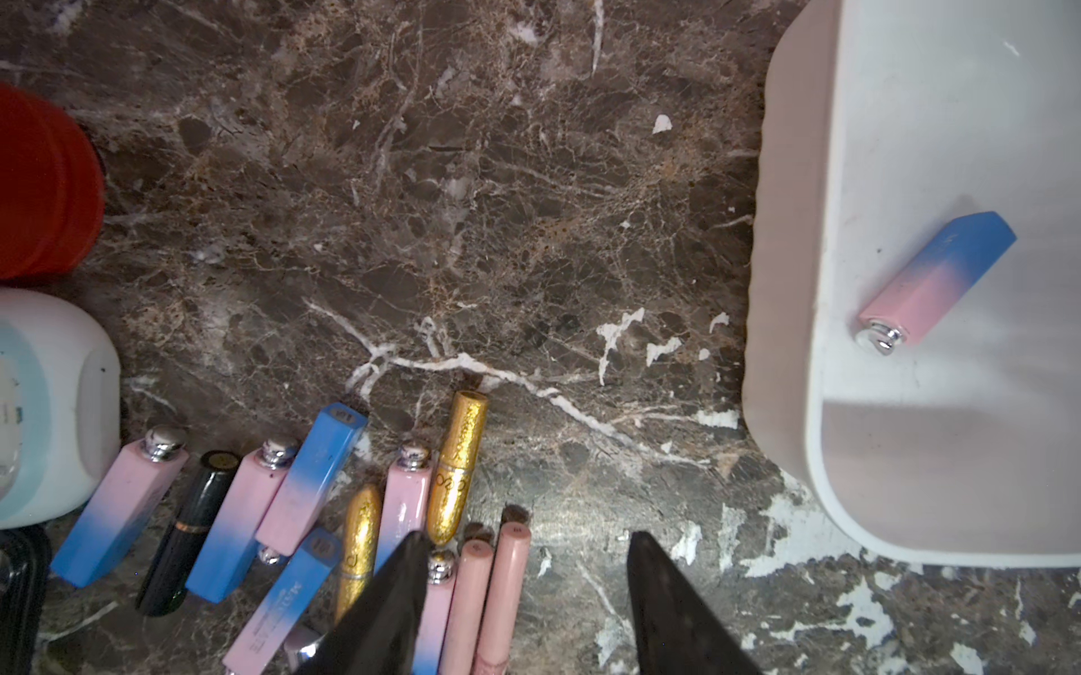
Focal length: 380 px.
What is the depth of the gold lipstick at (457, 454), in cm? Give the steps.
Physical span ≈ 7.7 cm
Opposite edges: (436, 545), (473, 392)
Span in the image = sqrt((473 - 436)^2 + (545 - 392)^2) = 157 px
Distance from the camera = focal length * physical span / span in the image = 380 * 7.7 / 157 = 18.6 cm
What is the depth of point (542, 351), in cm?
20.3
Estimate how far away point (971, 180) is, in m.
0.197
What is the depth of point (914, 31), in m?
0.191
